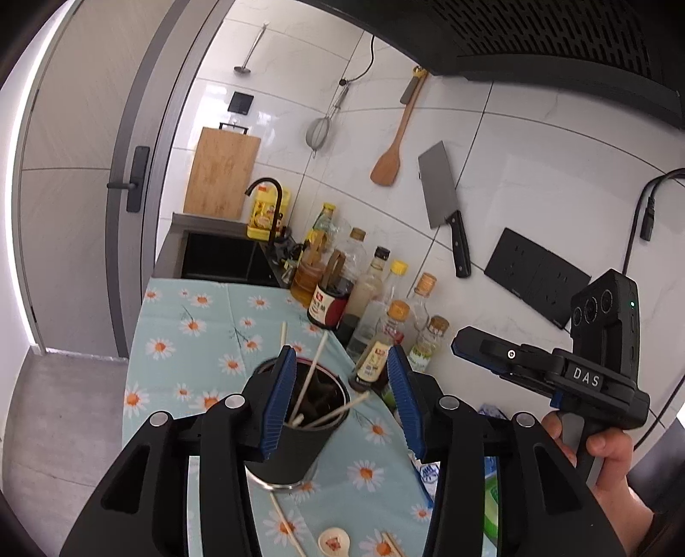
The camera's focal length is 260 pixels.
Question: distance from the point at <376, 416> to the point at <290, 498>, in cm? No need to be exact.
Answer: About 24 cm apart.

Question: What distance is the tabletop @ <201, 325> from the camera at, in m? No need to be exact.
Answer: Around 0.51 m.

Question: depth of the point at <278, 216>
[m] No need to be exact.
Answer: Around 1.00 m.

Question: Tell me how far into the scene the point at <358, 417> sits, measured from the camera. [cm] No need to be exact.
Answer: 45 cm or so.

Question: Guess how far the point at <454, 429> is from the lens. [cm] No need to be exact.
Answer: I'd say 7 cm.

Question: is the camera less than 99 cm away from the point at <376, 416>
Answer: Yes

